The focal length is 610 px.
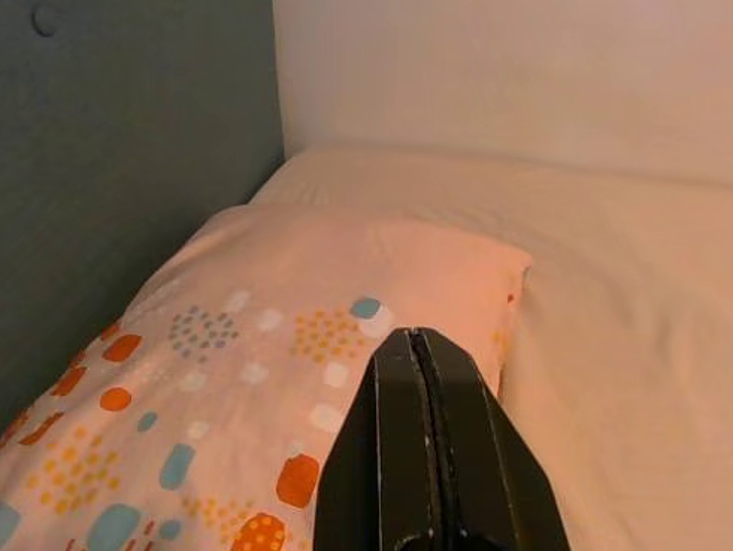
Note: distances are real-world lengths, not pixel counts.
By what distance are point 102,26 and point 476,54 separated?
498 millimetres

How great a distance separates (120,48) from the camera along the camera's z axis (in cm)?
51.2

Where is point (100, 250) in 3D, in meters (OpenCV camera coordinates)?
(-0.233, -0.022, 0.539)

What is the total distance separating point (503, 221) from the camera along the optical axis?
2.546 ft

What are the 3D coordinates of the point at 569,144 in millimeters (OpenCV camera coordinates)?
(287, -185, 863)

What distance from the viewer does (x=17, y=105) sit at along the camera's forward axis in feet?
1.368

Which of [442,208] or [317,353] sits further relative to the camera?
[442,208]

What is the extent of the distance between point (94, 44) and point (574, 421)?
504 mm

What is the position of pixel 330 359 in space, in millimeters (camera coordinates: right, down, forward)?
(-24, 56, 416)

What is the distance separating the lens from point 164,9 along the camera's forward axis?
56.5 cm

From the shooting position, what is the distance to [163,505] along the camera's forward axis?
34.4 cm

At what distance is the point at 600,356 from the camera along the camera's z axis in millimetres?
590

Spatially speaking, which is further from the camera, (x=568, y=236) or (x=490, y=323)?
(x=568, y=236)

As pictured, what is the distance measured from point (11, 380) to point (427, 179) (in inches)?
22.16

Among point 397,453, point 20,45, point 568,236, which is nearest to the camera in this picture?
point 397,453

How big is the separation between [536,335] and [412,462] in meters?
0.565

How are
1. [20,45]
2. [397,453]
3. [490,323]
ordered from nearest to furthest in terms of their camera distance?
1. [397,453]
2. [20,45]
3. [490,323]

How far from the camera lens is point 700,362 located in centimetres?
58.1

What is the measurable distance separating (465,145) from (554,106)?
13.3 centimetres

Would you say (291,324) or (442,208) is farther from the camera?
(442,208)

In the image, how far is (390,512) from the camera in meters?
0.068

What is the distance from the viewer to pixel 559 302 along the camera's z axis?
2.138 ft

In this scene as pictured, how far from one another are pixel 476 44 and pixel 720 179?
39.0cm
